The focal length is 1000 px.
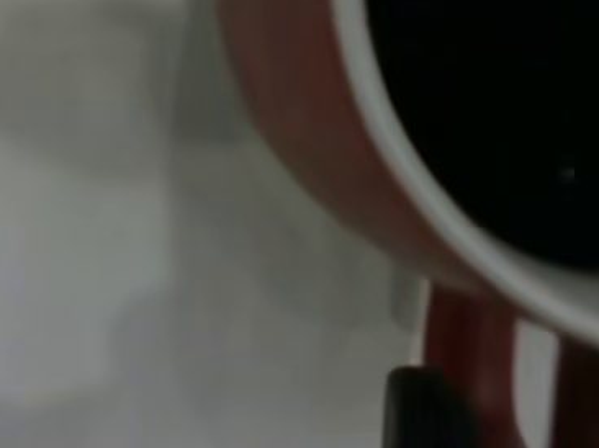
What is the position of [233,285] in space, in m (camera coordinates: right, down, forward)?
(-0.013, 0.012, 0.195)

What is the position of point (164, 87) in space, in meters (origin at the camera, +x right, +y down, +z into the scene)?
(-0.025, -0.026, 0.186)

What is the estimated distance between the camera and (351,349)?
201 mm

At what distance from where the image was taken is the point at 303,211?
0.194 meters

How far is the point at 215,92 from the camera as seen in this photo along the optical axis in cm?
18.8

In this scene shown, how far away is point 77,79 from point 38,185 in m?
0.022

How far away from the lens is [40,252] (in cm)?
19.0

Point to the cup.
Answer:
[283, 103]

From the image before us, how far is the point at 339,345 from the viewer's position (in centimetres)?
20.0

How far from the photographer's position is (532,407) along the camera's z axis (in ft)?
0.682

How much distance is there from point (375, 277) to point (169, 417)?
50 mm

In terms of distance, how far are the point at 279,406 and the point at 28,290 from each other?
5.5cm

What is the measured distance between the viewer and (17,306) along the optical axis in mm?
191

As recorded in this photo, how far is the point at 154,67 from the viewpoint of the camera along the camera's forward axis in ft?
0.608
